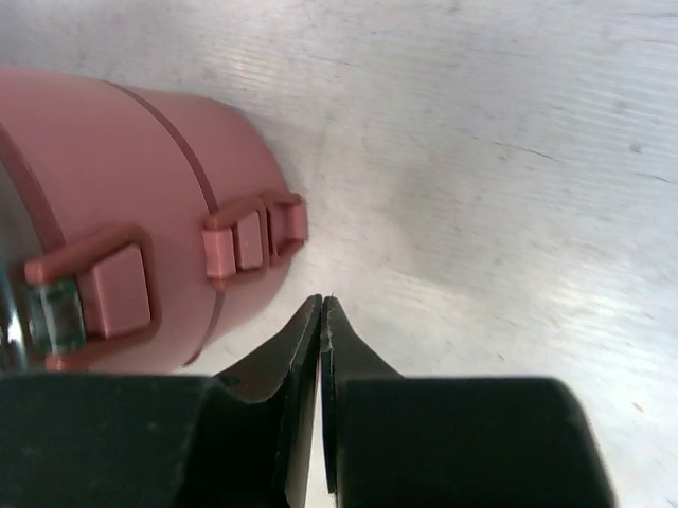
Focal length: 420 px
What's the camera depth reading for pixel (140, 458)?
0.029 m.
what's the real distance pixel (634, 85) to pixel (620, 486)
0.187 m.
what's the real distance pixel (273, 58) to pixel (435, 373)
0.186 m.
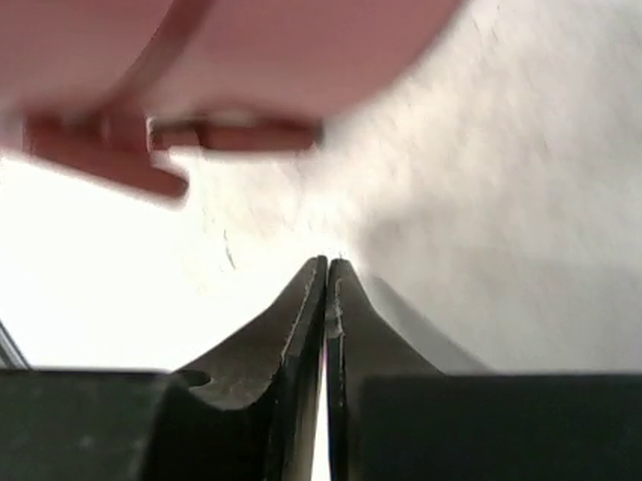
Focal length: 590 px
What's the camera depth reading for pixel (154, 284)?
0.248 m.
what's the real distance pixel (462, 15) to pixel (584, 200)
0.051 m.
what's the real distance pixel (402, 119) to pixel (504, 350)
0.062 m.
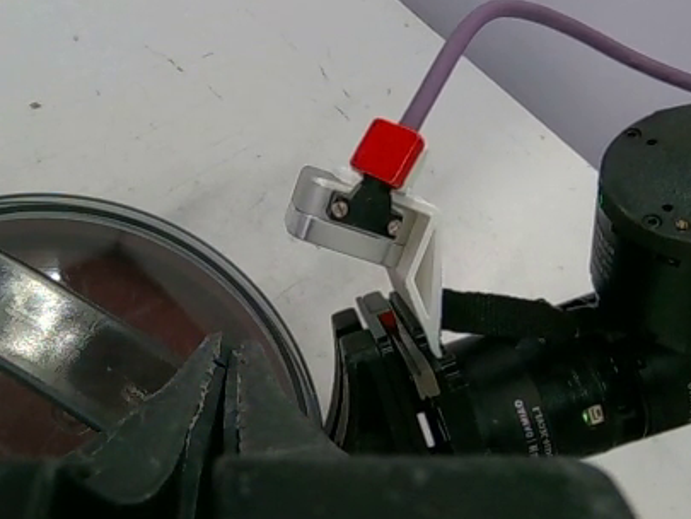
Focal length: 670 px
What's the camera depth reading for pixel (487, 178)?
0.562 m.
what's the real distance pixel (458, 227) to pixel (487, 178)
0.073 m.
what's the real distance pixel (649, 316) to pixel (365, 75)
0.396 m.
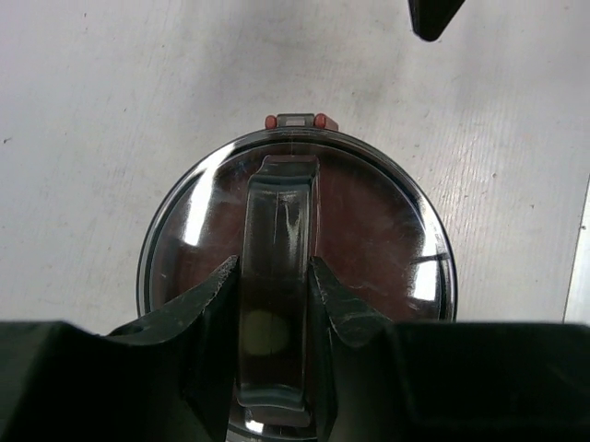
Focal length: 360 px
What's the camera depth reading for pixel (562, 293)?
0.276 m.
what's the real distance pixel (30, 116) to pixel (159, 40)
0.154 m.
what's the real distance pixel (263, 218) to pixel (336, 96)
0.224 m.
